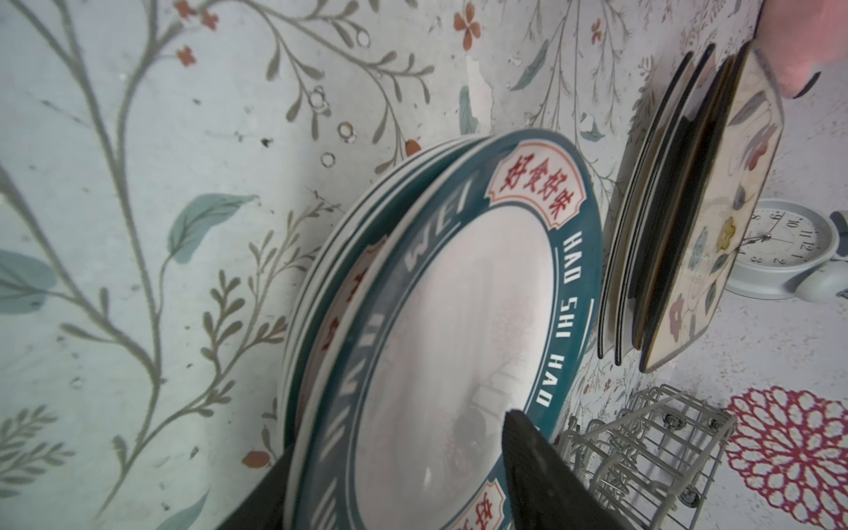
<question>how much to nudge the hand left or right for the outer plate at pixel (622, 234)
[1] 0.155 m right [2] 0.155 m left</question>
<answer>[1] 0.155 m right</answer>
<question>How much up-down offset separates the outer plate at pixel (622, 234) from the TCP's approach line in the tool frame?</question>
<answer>0.001 m up</answer>
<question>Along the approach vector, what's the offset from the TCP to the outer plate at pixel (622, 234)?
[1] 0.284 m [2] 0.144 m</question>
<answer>[2] 0.144 m</answer>
